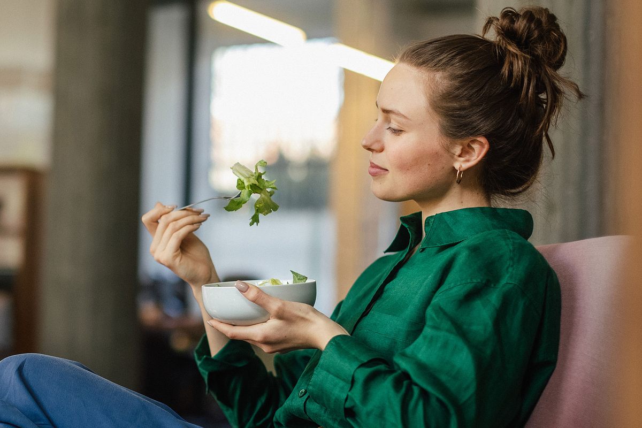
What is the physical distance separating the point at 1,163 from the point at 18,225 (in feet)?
1.64

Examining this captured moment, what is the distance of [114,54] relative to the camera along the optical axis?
3.11m

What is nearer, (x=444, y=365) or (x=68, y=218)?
(x=444, y=365)

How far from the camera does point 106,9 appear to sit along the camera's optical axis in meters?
3.11

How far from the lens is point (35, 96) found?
16.7 feet

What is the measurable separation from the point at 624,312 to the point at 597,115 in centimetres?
146

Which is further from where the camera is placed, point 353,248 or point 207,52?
point 207,52

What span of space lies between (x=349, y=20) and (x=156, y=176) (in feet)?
10.00

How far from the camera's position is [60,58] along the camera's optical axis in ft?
10.3

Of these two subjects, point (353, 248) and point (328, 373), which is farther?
point (353, 248)

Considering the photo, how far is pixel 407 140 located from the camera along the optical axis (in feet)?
3.89

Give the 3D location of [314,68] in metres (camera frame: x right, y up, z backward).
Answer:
(-0.07, 1.46, -6.67)

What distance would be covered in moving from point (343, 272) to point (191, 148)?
3078mm

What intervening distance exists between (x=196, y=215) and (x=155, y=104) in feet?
19.4

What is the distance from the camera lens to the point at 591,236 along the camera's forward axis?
1.83 meters

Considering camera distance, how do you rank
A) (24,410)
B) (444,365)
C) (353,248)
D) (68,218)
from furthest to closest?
(353,248), (68,218), (24,410), (444,365)

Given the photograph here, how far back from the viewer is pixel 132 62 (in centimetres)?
316

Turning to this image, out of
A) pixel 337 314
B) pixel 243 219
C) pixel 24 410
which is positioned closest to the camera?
pixel 24 410

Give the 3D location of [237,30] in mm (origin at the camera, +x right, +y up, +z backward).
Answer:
(-884, 1948, -7051)

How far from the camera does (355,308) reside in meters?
1.32

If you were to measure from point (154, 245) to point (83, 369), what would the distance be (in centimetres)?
27

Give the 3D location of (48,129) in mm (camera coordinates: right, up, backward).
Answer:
(-2069, 641, -5043)

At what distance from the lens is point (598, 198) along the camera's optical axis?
5.84ft
